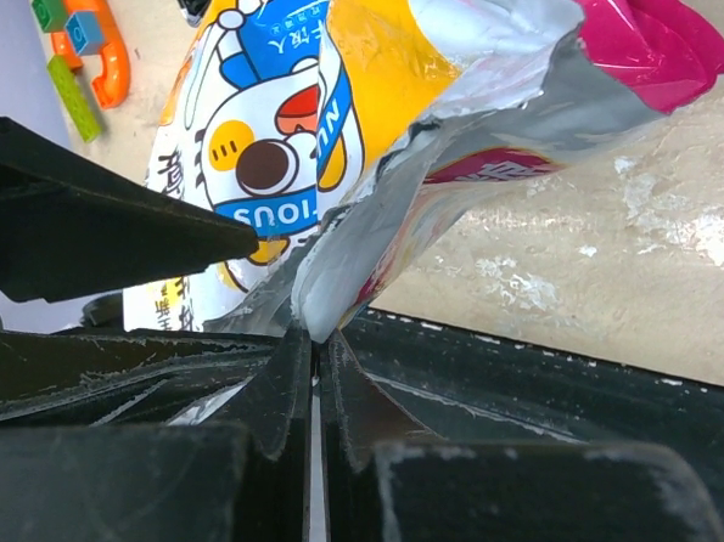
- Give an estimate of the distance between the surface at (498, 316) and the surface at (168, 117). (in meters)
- Close to 0.251 m.
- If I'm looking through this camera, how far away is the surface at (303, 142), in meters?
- Close to 0.218 m.
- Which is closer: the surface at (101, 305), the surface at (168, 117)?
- the surface at (168, 117)
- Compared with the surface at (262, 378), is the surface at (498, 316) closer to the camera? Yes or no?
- no
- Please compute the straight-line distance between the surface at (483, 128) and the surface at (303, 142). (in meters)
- The distance is about 0.130 m.
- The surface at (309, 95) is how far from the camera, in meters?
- Maybe 0.224 m.
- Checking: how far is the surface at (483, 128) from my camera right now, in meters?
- Depth: 0.099 m.
